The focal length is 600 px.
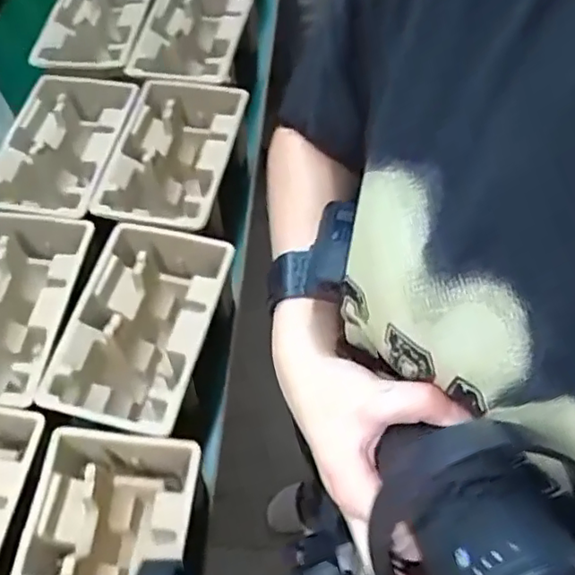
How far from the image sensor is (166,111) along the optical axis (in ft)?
2.57

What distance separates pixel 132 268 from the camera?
0.69 meters

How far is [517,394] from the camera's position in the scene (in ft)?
0.88

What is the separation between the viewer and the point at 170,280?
2.304 ft

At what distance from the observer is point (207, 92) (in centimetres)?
79.5

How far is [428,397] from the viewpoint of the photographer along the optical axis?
309 millimetres

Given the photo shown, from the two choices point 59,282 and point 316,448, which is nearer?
point 316,448

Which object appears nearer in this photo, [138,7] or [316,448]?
[316,448]

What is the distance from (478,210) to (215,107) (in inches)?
24.50

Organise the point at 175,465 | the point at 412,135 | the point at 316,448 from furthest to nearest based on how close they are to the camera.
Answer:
1. the point at 175,465
2. the point at 316,448
3. the point at 412,135

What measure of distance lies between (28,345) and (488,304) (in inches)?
23.70

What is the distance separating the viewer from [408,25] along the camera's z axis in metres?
0.26

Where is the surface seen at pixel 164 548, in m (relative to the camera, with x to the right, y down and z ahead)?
(-0.107, 0.227, 0.523)

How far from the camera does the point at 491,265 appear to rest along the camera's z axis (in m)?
0.26

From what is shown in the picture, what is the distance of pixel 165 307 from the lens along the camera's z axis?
71.3 cm

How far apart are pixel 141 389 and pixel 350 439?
41.3 cm

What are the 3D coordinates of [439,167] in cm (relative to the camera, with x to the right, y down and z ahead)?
(6.7, -5.3, 26.5)

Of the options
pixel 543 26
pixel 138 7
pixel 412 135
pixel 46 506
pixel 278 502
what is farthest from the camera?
pixel 278 502

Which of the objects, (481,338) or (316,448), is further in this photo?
(316,448)

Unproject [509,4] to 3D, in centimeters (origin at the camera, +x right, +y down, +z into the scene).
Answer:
(8.5, -10.8, 23.0)

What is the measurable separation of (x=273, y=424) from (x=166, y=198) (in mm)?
851

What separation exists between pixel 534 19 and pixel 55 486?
0.54m
